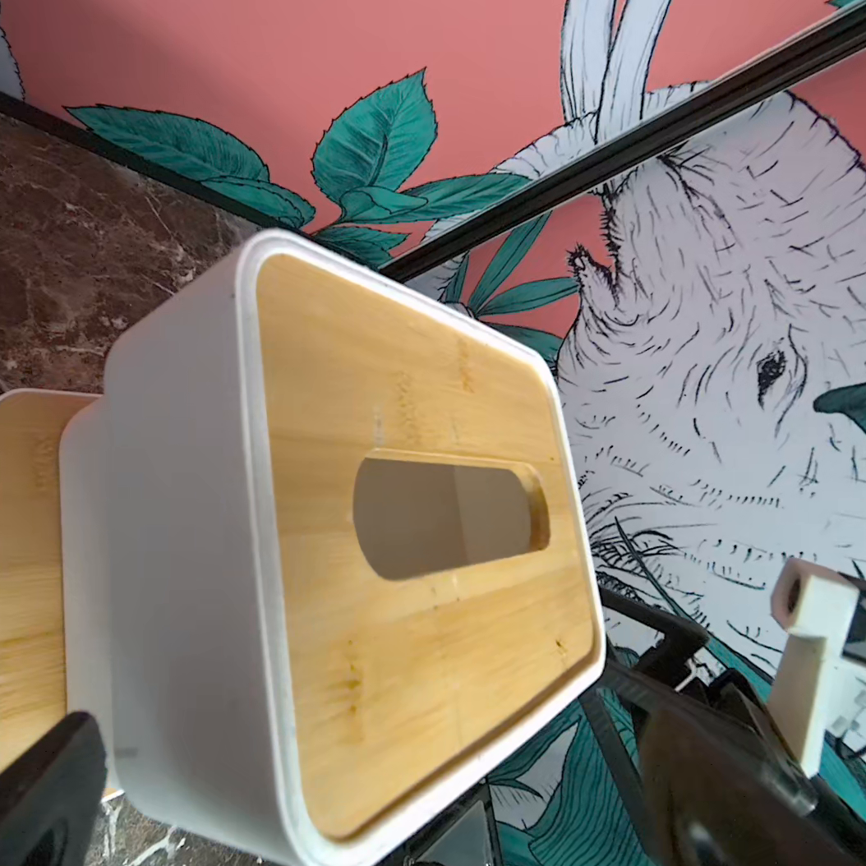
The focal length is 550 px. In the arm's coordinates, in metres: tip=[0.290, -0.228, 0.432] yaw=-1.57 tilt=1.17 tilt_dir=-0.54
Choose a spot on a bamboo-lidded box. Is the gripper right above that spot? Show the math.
Bamboo-lidded box: at (333, 626)
Where the gripper would land: (289, 734)
Error right in the image: about 0.008 m
Error up in the image: about 0.019 m
Image right, in the arm's axes = (cos(yaw), sin(yaw)) = (cos(-1.57), sin(-1.57)) = (0.001, -1.000)
Image up, in the arm's axes = (-sin(yaw), cos(yaw)) = (1.000, 0.001)
Move = error right * image right + error up * image up = 0.008 * (0.001, -1.000) + 0.019 * (1.000, 0.001) = (0.019, -0.008) m
New position = tip + move = (0.290, -0.228) + (0.019, -0.008) = (0.309, -0.236) m
Distance to move = sqrt(0.019^2 + (-0.008)^2) = 0.021 m
Lined up (within 0.02 m)? 0.021 >= 0.02, so no
